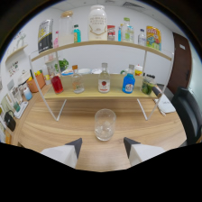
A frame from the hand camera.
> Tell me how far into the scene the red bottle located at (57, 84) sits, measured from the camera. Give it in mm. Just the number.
246
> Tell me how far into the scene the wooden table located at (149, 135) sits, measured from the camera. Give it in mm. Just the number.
291
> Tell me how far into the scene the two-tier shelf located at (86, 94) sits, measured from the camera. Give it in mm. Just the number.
265
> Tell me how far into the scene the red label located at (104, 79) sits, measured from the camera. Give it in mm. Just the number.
231
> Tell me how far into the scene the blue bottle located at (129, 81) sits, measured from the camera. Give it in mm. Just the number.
234
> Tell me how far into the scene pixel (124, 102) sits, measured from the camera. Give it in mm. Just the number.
465
